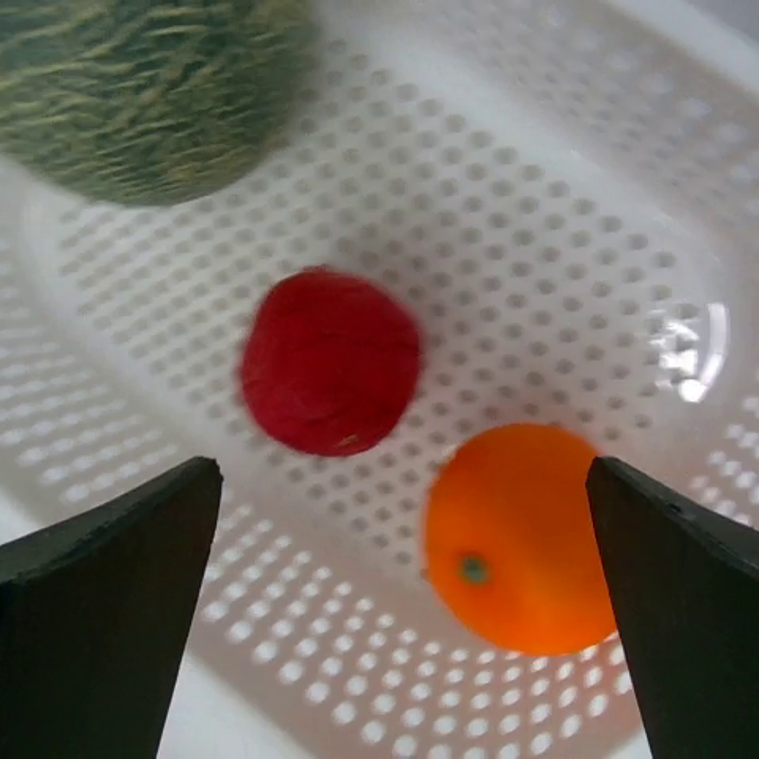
Pulling the orange ball at (511, 549) toward the side edge of the photo it's closest to: right or left?
[A] right [B] left
Answer: A
If you nudge a selection box from the red ball at (332, 356) to the grey-green melon at (132, 101) on this image using arrow keys, do you press right or left?
[A] left [B] right
Answer: A
Drawing a vertical divider line midway between the orange ball at (511, 549) and the grey-green melon at (132, 101), which side of it is the orange ball at (511, 549) on, left or right?
[A] right [B] left
Answer: A
